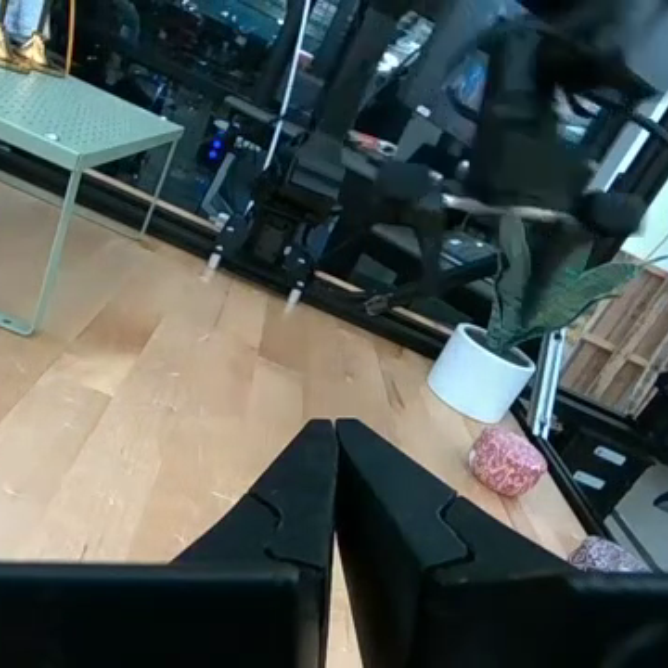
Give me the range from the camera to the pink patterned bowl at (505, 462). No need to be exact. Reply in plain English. Estimated at 518 millimetres.
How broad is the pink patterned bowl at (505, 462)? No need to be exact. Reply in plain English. I'd say 58 millimetres.
